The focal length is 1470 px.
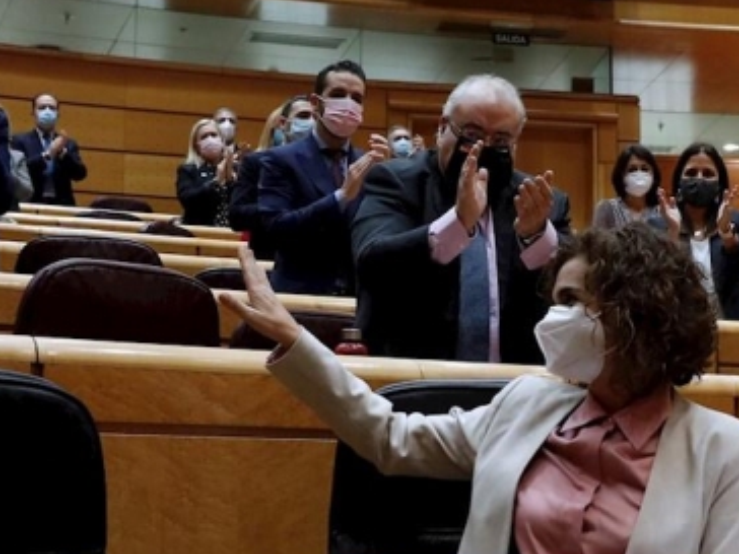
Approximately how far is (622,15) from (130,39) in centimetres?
361

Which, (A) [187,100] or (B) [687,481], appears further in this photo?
(A) [187,100]

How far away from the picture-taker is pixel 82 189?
1069 centimetres

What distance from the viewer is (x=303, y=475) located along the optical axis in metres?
2.39

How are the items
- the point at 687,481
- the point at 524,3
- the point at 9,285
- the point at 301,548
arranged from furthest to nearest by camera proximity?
1. the point at 524,3
2. the point at 9,285
3. the point at 301,548
4. the point at 687,481

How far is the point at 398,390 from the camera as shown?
2195 millimetres

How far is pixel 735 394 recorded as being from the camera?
8.83 feet

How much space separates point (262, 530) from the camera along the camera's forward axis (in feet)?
7.70

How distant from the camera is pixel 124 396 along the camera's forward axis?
7.62 ft

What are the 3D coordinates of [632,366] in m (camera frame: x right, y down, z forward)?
(0.36, 0.12, 2.00)

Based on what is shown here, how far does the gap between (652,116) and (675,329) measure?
407 inches

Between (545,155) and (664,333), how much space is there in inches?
379

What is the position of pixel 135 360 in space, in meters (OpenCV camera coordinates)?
(-0.37, 0.13, 2.34)

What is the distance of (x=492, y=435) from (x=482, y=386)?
0.21 m

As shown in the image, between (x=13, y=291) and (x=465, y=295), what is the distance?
121cm

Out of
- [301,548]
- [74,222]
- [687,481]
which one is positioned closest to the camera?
[687,481]

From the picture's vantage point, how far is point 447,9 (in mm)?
10436

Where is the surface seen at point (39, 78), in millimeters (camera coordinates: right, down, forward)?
(-2332, -1412, 10526)

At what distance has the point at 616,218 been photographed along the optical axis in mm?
4609

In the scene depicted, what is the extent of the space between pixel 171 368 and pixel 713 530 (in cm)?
90

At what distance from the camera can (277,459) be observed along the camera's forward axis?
2.39m

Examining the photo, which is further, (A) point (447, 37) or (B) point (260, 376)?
(A) point (447, 37)
